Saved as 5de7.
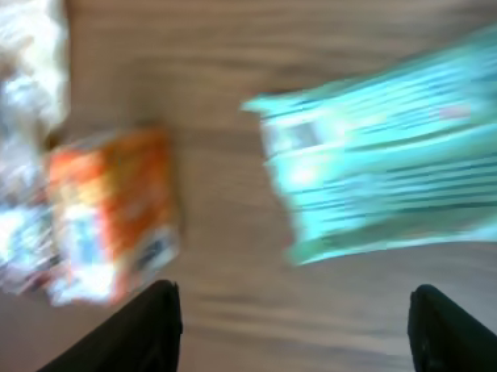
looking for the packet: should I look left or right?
right
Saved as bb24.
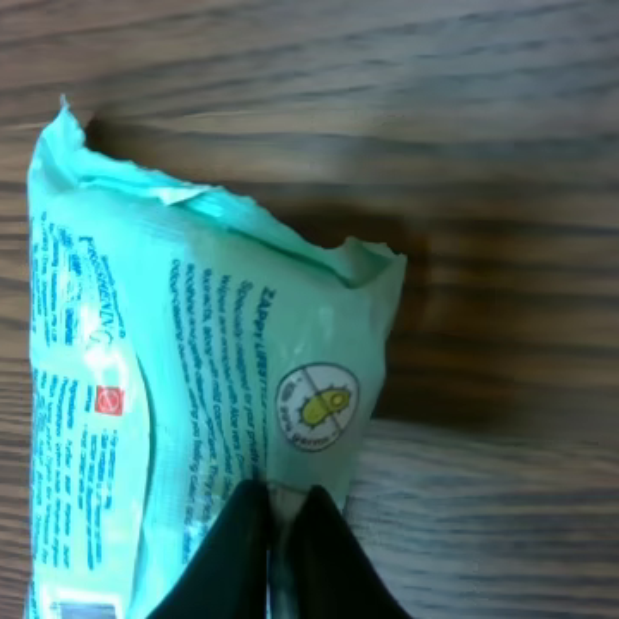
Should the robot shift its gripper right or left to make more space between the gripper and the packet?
right
